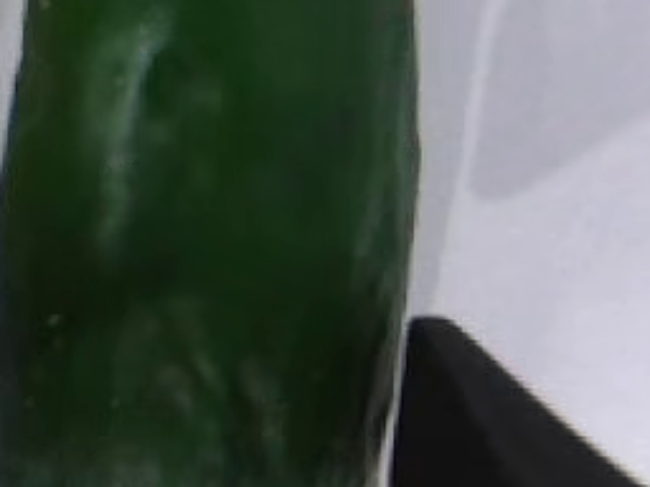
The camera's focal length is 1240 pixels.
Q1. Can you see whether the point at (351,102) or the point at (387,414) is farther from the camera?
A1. The point at (387,414)

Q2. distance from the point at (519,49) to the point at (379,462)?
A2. 5.1 centimetres

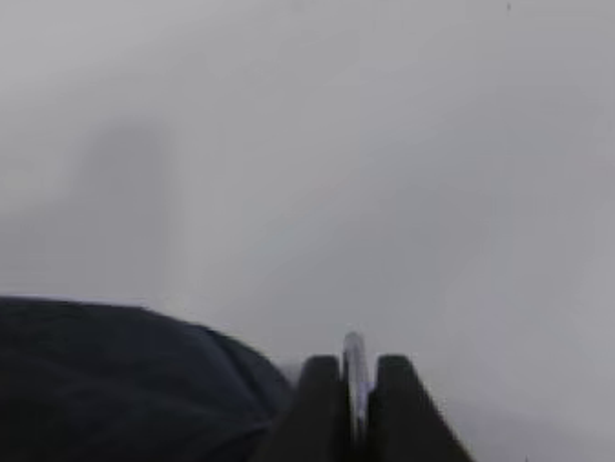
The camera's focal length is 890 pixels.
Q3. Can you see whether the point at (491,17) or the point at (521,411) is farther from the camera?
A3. The point at (491,17)

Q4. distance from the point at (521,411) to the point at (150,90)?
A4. 18.1 centimetres

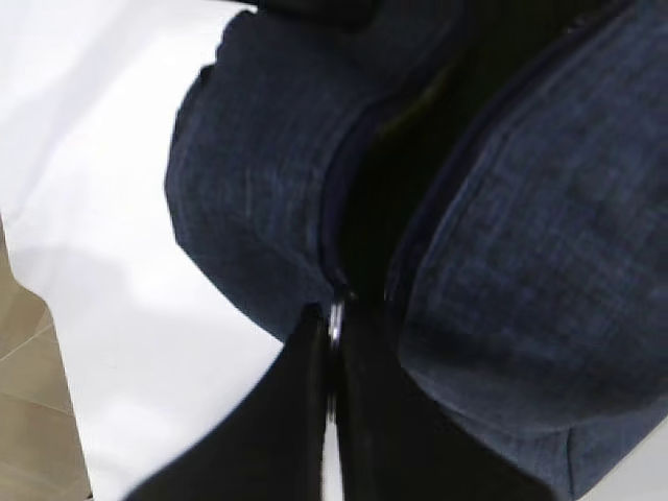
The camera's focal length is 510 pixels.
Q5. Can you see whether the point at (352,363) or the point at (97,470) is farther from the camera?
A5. The point at (97,470)

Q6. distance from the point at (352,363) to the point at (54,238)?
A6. 36.0 centimetres

